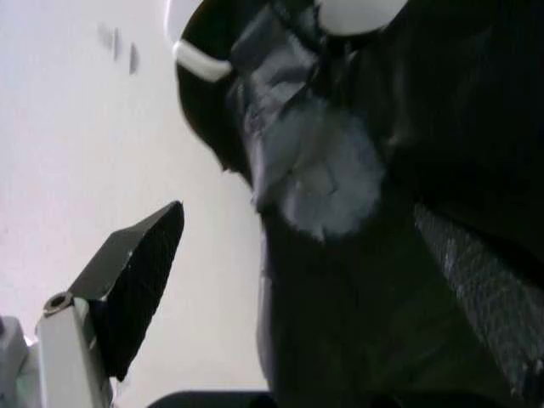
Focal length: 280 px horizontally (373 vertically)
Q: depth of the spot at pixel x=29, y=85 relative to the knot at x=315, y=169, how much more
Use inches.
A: 4.1 inches
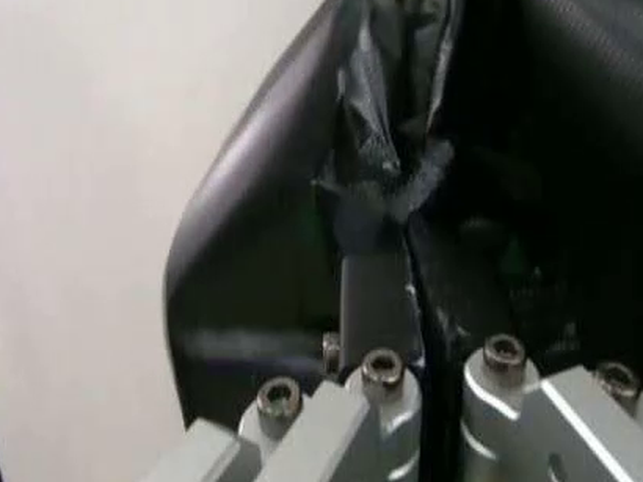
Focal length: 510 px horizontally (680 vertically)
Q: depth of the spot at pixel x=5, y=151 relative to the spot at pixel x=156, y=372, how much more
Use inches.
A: 3.3 inches
